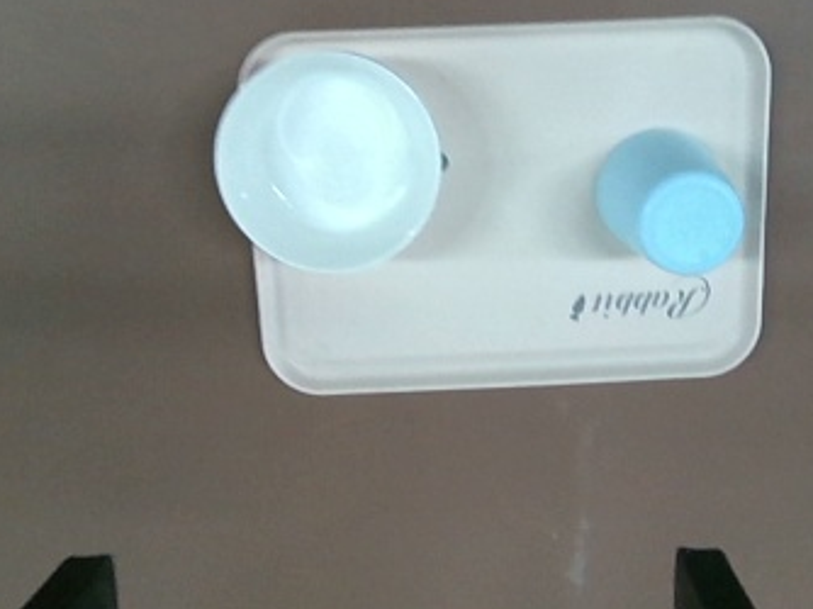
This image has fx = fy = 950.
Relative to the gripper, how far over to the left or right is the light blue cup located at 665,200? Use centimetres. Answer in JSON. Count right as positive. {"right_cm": 11.4}
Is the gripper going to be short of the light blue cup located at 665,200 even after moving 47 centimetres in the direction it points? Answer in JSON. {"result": false}
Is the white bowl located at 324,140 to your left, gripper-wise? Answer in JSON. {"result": true}
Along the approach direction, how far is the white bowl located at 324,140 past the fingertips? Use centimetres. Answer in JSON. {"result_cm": 37.7}
